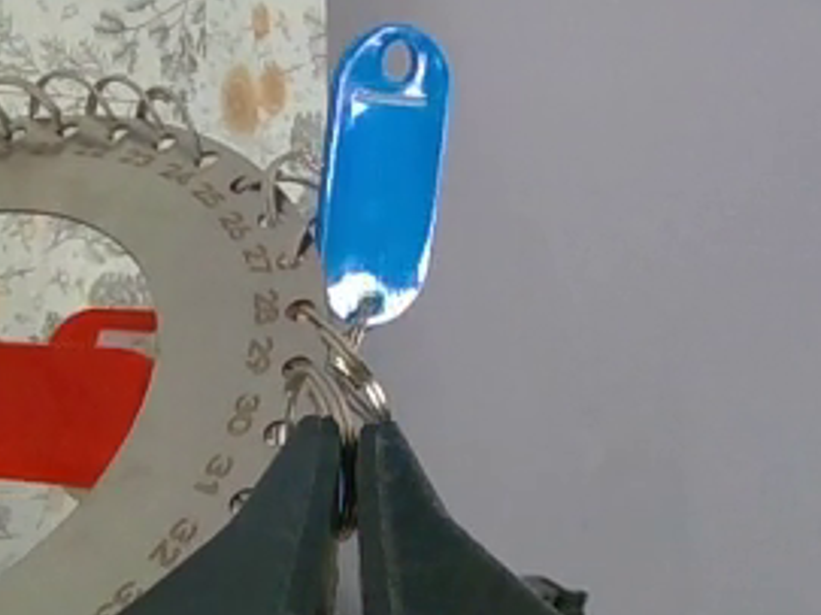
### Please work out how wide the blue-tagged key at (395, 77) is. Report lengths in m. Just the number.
0.019

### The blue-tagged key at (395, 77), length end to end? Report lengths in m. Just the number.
0.047

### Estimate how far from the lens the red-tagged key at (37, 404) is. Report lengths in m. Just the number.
0.202

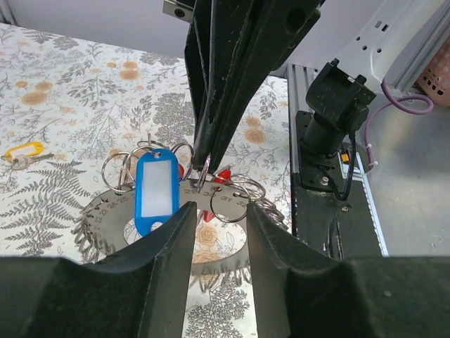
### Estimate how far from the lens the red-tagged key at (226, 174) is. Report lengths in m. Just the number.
0.155

